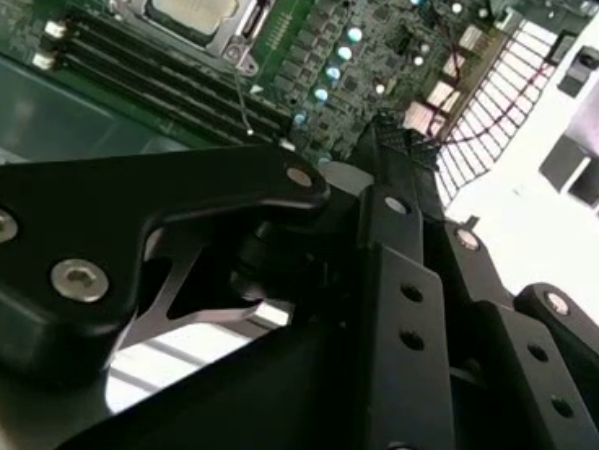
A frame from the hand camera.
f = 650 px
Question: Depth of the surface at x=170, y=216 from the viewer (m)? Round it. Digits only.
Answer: 0.09

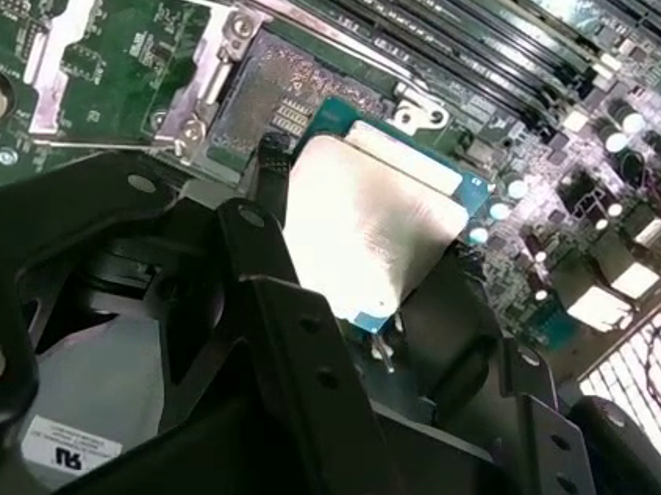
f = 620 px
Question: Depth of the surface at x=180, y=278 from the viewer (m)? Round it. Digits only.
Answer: 0.10

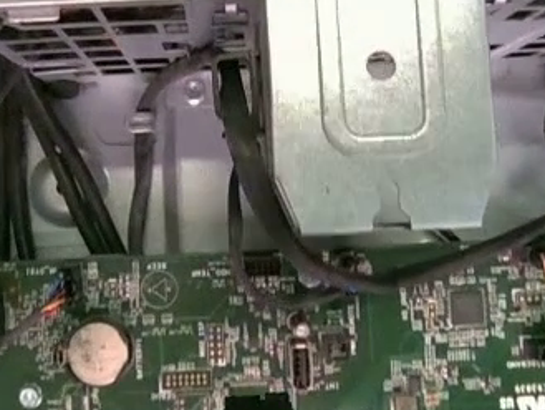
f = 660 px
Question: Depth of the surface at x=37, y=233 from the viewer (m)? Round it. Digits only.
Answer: 0.23

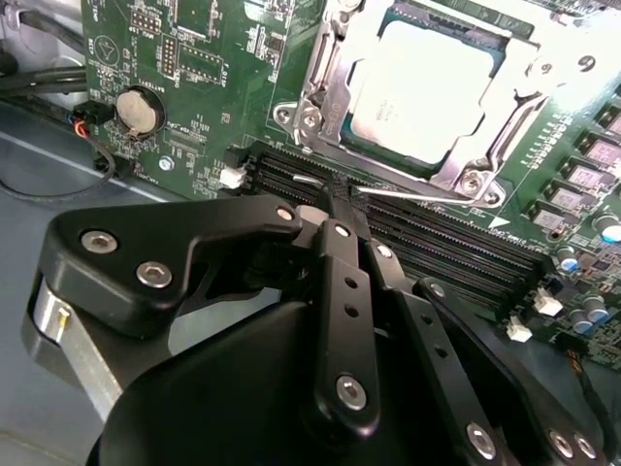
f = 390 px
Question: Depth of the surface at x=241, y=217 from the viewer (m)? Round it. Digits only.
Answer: 0.10

